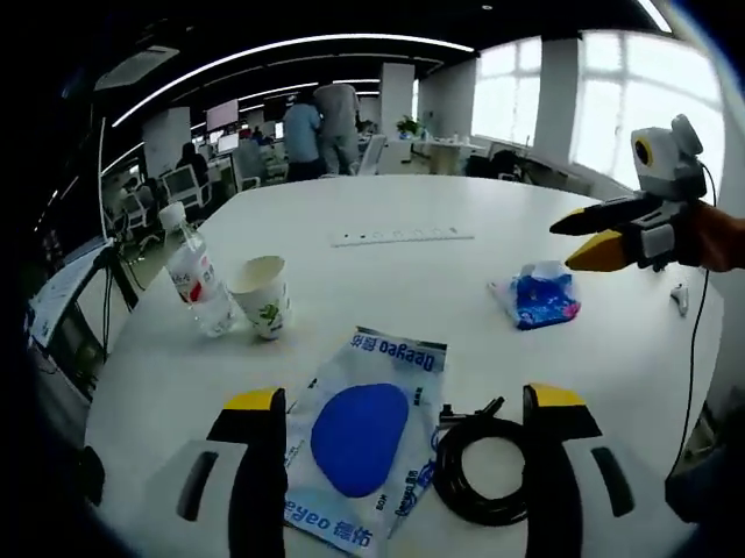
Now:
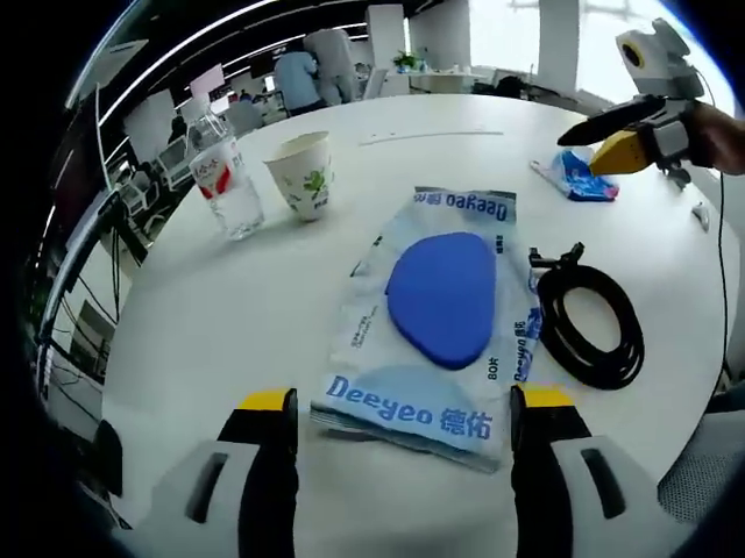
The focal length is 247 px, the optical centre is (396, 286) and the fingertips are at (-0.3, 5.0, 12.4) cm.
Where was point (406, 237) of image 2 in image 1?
[337, 383]
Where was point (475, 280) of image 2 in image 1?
[383, 433]
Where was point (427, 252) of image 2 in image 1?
[351, 402]
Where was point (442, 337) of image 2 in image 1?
[345, 475]
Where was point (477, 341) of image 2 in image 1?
[373, 482]
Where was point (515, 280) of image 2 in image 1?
[421, 433]
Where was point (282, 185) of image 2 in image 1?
[242, 308]
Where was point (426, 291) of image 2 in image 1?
[341, 437]
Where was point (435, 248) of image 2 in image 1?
[359, 398]
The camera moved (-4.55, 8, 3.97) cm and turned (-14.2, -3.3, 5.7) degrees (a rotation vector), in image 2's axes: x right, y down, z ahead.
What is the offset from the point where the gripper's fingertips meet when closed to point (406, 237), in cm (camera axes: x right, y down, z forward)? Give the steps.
In image 1: (337, 383)
Lens distortion: too large to triangulate
Depth by eye ~ 20.2 cm
Right of the camera = (x - centre x) * depth / focal length = (406 - 396) * 20.2 / 247 = 0.8 cm
Down from the camera = (y - centre y) * depth / focal length = (237 - 286) * 20.2 / 247 = -4.0 cm
Offset = (right, down, depth) - fingertips = (0.8, -4.0, 20.2) - (-0.3, 5.0, 12.4) = (1.1, -9.0, 7.8) cm
Between the fingers? no
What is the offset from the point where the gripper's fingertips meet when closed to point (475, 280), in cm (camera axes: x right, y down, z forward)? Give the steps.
In image 1: (383, 433)
Lens distortion: too large to triangulate
Depth by eye ~ 16.8 cm
Right of the camera ~ 5.6 cm
Down from the camera ~ -0.4 cm
Offset = (right, down, depth) - fingertips = (5.6, -0.4, 16.8) - (-0.3, 5.0, 12.4) = (5.9, -5.4, 4.4) cm
Between the fingers? no
